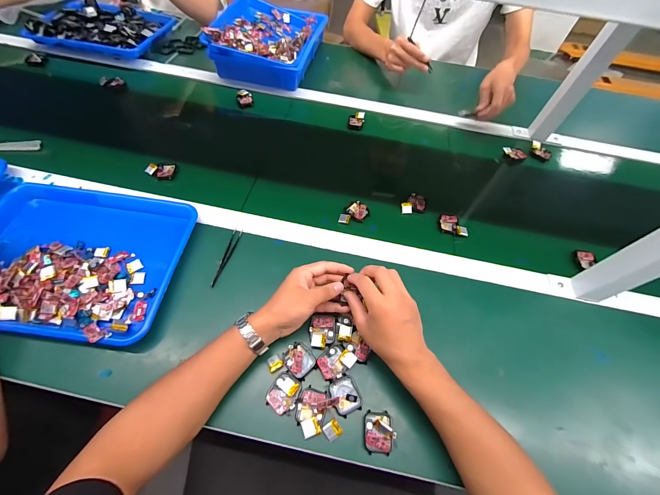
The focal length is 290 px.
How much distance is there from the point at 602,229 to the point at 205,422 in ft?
3.562

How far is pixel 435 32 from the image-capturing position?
879 millimetres

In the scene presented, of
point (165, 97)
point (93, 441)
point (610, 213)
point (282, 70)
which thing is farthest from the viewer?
point (165, 97)

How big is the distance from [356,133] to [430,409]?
60.5 centimetres

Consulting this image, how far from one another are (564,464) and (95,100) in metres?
1.491

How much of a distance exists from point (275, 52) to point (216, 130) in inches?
20.72

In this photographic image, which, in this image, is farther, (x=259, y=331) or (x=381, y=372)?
(x=381, y=372)

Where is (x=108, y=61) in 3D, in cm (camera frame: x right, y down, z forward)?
(-57.4, -48.1, 74.6)

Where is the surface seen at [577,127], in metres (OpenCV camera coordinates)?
(1.301, -0.633, 1.540)

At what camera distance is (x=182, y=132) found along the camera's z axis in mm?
1118

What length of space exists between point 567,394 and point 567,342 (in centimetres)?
7.1

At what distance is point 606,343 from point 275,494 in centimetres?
56.5

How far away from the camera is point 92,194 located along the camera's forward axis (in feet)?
1.623

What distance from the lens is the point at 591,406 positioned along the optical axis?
1.341 ft

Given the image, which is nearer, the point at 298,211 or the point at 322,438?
the point at 322,438

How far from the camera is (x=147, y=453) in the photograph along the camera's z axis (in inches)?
12.22

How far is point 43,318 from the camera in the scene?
0.413 meters

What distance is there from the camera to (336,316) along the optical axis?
1.484ft

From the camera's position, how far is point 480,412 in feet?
1.130

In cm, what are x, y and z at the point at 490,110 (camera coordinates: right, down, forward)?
(36.5, -31.0, 66.3)

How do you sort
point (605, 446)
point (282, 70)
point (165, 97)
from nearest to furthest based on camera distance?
point (605, 446) < point (282, 70) < point (165, 97)

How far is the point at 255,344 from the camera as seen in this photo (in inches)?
14.72

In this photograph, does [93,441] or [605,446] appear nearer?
[93,441]
